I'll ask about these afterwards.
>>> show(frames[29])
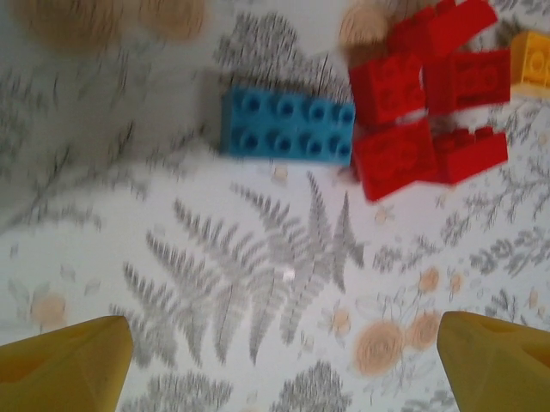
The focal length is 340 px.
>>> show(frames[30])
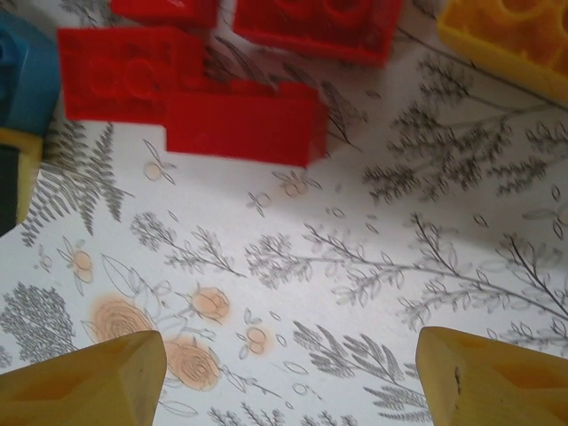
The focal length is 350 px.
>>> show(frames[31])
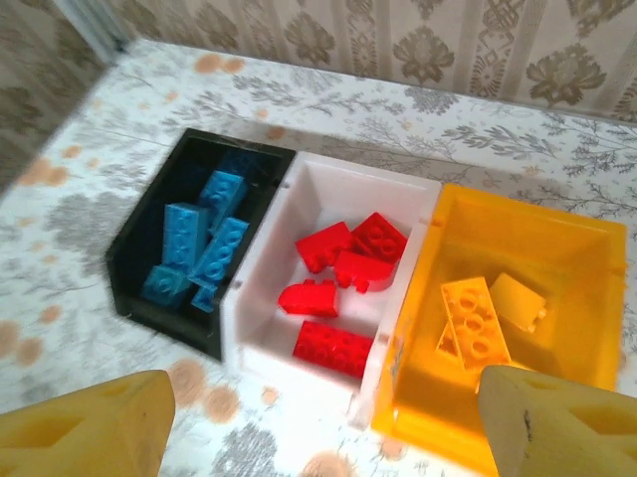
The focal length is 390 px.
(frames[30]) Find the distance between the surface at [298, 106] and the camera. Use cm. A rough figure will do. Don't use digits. ten centimetres
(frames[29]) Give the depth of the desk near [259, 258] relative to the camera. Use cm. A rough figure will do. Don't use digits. eighteen centimetres
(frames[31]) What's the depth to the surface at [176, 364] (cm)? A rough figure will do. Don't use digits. thirty-five centimetres
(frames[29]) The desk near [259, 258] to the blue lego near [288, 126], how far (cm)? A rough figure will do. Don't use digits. seven centimetres
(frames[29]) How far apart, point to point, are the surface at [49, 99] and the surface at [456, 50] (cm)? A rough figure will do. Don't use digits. twenty-three centimetres
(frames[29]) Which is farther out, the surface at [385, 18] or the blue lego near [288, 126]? the surface at [385, 18]
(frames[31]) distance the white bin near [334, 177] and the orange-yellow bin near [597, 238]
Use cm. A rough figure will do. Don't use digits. nineteen centimetres
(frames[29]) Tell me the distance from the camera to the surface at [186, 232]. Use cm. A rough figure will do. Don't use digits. seventeen centimetres
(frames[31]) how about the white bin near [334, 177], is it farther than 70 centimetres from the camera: no
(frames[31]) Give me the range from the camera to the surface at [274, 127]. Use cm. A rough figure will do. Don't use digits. forty-five centimetres
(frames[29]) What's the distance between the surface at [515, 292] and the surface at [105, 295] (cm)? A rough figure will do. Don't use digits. thirty centimetres
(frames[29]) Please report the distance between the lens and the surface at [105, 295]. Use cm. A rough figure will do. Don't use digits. fifteen centimetres
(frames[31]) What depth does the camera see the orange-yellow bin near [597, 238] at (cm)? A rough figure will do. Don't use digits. twenty-six centimetres
